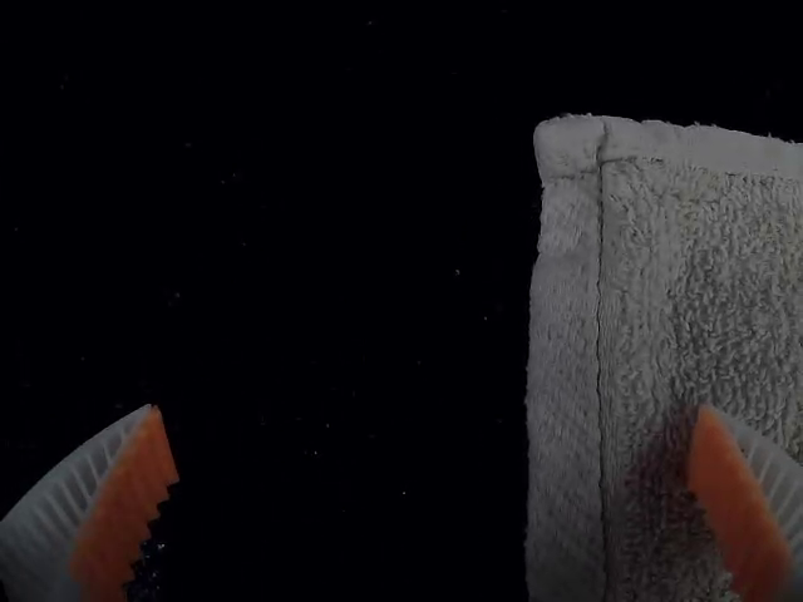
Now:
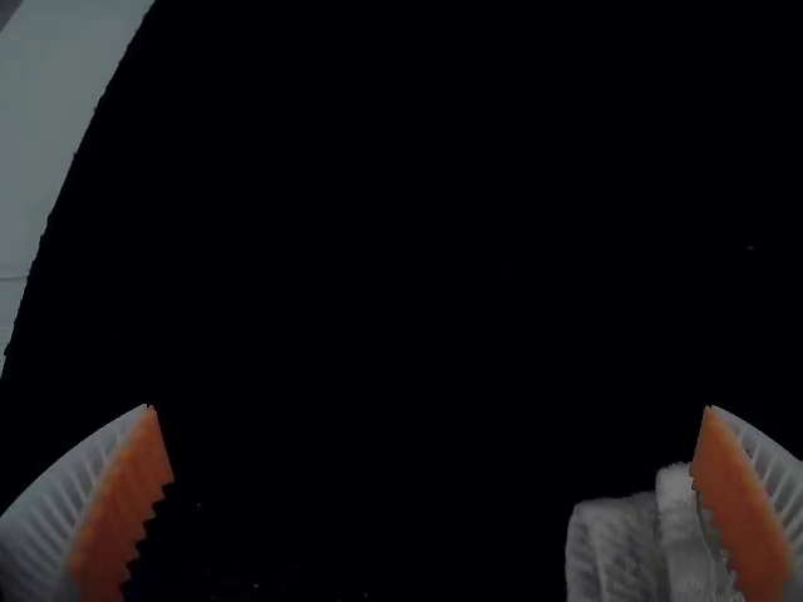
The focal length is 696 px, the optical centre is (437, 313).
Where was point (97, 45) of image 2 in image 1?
out of view
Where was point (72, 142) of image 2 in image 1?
out of view
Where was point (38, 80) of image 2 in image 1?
out of view
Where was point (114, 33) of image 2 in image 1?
out of view
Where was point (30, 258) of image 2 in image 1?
out of view
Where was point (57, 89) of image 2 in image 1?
out of view
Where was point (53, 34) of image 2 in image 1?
out of view
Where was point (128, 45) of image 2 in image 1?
out of view
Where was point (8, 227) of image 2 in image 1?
out of view
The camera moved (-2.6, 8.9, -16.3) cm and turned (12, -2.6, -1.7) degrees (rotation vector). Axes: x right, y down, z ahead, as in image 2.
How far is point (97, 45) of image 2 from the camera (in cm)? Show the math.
Same point in image 1: out of view, so can't triangulate
Depth by eye ≈ 38.9 cm
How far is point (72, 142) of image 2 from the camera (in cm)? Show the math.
Same point in image 1: out of view, so can't triangulate
Depth by eye ≈ 34.1 cm
